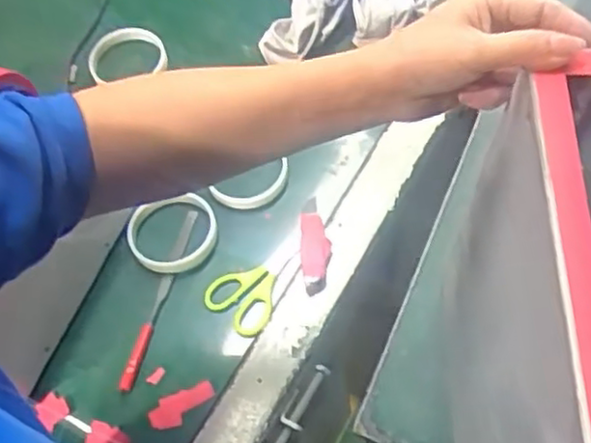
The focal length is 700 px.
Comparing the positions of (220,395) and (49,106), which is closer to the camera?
(49,106)

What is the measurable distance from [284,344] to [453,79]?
0.32 m

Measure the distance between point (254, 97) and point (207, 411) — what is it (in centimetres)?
30.3

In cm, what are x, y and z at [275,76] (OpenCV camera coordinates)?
(-1.1, -8.1, 38.9)

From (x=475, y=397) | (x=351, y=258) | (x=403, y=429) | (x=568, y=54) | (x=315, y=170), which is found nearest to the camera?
(x=568, y=54)

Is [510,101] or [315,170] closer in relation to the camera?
[510,101]

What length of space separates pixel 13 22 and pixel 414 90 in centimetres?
64.9

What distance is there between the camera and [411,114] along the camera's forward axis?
0.39 m

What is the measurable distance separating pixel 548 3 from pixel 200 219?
41.3 centimetres

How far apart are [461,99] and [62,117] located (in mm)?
221

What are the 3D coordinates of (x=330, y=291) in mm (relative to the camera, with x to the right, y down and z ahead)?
(32, 64, 632)

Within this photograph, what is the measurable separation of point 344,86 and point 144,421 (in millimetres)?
358

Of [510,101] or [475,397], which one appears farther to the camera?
[475,397]

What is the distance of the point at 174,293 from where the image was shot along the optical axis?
0.65 m

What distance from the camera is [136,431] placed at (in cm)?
58.7

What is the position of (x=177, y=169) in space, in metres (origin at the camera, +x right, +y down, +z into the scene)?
(-0.071, -0.031, 0.423)

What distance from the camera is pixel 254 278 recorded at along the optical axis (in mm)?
649

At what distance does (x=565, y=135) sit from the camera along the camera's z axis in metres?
0.35

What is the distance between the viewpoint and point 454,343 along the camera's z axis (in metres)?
0.53

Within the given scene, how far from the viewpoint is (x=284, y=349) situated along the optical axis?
2.003 ft

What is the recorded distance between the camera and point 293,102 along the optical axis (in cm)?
38.9

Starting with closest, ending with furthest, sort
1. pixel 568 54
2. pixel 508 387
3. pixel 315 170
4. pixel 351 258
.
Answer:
pixel 568 54 < pixel 508 387 < pixel 351 258 < pixel 315 170

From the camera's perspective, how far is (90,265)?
658mm
